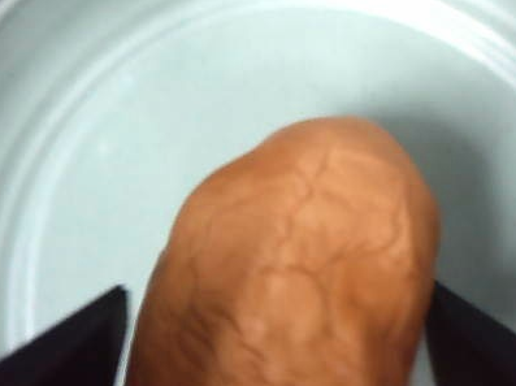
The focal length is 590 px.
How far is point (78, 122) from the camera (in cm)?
16.0
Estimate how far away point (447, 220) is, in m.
0.141
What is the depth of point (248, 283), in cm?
8.7
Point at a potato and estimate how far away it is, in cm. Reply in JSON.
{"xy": [280, 325], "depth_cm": 8.4}
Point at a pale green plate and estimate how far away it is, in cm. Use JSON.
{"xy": [251, 1], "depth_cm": 15.3}
